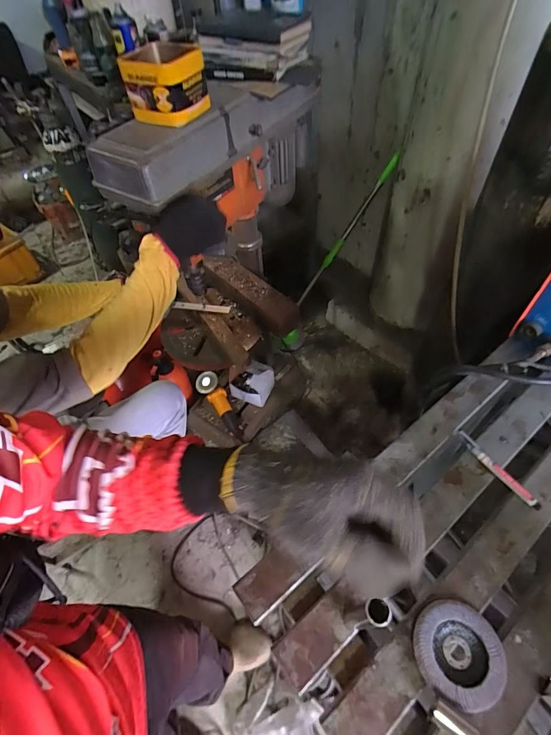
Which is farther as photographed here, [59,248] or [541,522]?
[59,248]

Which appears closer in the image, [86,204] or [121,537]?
[121,537]

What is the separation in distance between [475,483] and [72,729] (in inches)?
19.44

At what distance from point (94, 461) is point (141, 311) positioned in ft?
1.061

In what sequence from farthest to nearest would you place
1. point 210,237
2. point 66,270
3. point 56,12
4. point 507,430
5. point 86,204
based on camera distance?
point 66,270 → point 86,204 → point 56,12 → point 210,237 → point 507,430

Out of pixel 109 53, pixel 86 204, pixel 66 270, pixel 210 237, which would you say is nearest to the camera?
pixel 210 237

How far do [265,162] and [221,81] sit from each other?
17.1 cm

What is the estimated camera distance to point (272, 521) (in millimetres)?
264

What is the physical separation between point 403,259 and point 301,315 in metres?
0.587

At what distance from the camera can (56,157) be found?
1.396m

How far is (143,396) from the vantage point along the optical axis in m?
1.004

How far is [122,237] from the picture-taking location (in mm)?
1471

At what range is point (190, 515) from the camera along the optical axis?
31.3 centimetres

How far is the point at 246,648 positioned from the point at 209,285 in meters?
1.044

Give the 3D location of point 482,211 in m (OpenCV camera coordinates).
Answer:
(0.470, -0.354, 0.816)

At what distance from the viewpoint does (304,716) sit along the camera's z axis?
904mm

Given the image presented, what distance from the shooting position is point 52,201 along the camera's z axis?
1979mm

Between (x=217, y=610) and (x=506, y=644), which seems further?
(x=217, y=610)

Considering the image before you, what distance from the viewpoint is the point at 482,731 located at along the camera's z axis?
0.347 meters

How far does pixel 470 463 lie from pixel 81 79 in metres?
1.400

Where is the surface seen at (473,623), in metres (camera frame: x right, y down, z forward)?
(0.214, 0.277, 0.387)

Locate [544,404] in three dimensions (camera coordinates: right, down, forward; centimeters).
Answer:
(41.2, 5.7, 54.8)

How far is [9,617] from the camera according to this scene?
258mm
